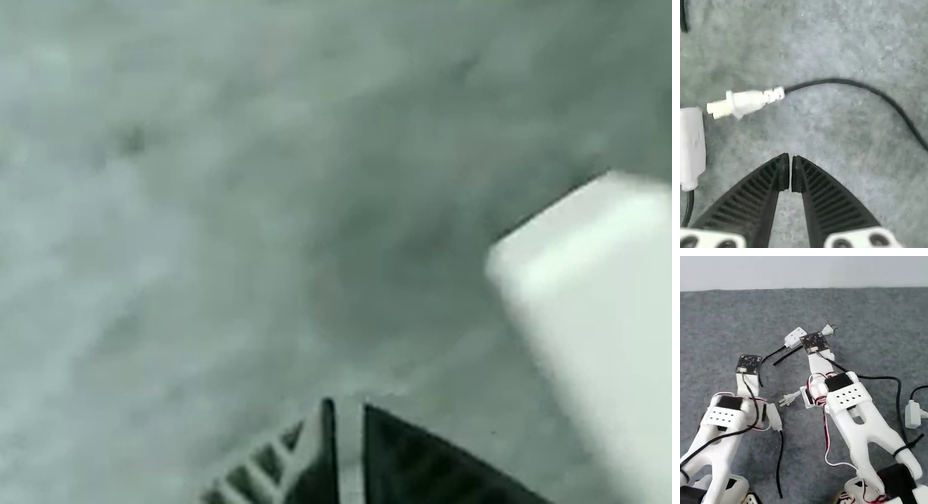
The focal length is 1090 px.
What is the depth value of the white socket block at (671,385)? About 12.7 cm
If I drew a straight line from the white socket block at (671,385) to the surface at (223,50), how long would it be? About 7.2 cm
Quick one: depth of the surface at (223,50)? About 14.6 cm
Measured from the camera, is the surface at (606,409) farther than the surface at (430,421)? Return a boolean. False
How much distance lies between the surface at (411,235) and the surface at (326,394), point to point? About 2.5 cm
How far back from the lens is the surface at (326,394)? About 15.2 cm
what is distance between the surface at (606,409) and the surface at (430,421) About 3.0 cm
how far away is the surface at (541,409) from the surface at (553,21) About 5.4 cm
